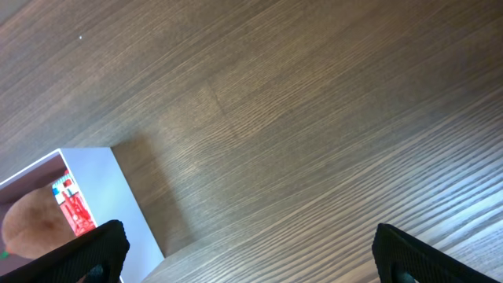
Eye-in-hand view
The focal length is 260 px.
| fingertip approach offset of the brown plush near (x=37, y=231) | 7in. |
| the brown plush near (x=37, y=231) offset left or right of the gripper | Left 11in. |
